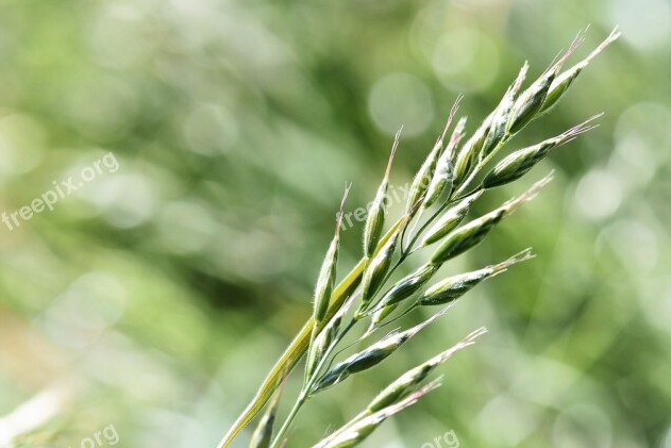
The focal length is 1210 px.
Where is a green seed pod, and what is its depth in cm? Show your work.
Position in the image: (329, 270)
Opposite edges: (317, 322), (347, 186)
Span in pixels = √((347 - 317)² + (322 - 186)²) = 139 px
True span ≈ 1.9 cm
Depth = focal length × true span / span in pixels = 1210 × 1.9 / 139 = 16.5 cm
